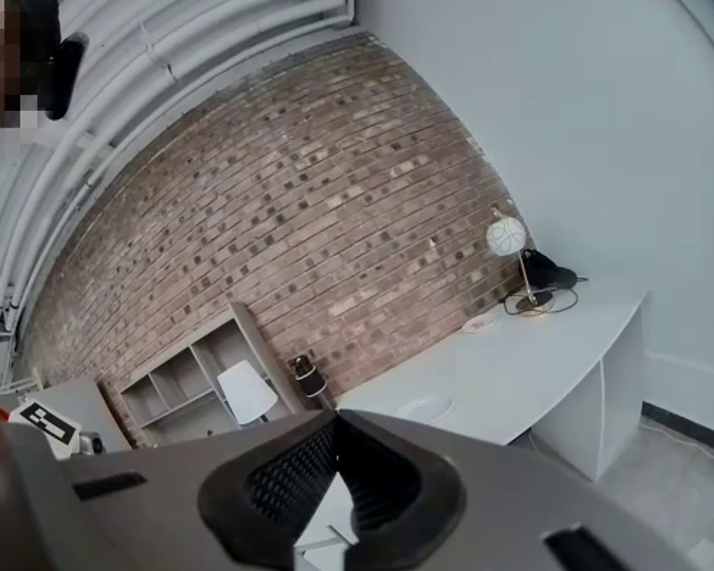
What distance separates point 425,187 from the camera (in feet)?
3.10

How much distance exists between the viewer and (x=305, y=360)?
80.9 centimetres

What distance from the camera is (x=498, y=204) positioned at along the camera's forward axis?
0.96 meters

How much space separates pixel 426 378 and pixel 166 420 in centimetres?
134.1

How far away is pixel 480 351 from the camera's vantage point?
0.68 metres

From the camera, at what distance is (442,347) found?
0.86 meters

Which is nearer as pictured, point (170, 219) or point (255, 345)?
point (255, 345)

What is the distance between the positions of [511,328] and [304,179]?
102.8cm

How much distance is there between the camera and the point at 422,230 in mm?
936

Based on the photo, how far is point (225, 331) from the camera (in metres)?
0.85

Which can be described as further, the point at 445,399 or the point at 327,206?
the point at 327,206

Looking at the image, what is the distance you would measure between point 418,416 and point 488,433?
0.21m

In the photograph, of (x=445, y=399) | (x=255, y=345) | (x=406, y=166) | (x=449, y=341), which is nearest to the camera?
(x=445, y=399)

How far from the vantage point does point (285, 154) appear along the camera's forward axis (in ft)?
3.00

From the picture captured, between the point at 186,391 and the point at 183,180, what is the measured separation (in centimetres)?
109.2

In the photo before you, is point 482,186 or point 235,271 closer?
point 235,271

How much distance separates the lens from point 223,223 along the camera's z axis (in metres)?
0.89

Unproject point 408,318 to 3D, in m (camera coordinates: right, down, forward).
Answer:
(0.221, 0.140, 0.922)

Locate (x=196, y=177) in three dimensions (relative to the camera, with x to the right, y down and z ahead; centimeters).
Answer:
(-79.5, -56.6, 88.7)

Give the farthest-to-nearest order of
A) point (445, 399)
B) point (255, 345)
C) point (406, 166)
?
point (406, 166) > point (255, 345) > point (445, 399)

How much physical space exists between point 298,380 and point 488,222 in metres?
1.10

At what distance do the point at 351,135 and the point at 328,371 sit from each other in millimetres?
1090

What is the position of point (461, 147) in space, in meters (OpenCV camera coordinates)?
(0.527, -0.695, 0.963)
